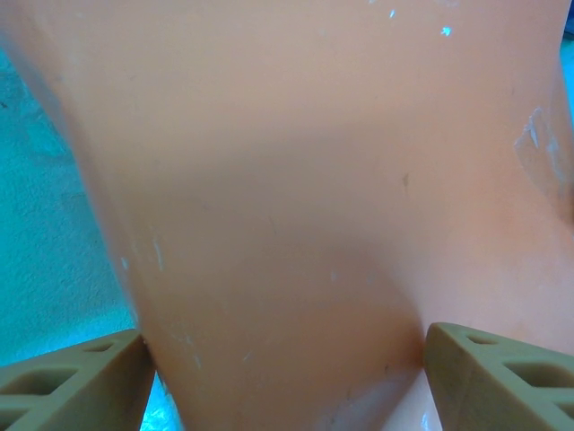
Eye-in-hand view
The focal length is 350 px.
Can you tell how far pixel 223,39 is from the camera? 8.6 centimetres.
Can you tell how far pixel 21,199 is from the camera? 10.1 centimetres.
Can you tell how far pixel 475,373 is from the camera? 7.0 centimetres.
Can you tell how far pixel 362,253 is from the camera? 9.5 centimetres.
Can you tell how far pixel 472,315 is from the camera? 11.0 centimetres.
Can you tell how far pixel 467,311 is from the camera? 10.9 centimetres.
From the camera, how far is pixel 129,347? 8.2 centimetres.
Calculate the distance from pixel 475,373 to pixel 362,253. 3.7 centimetres.
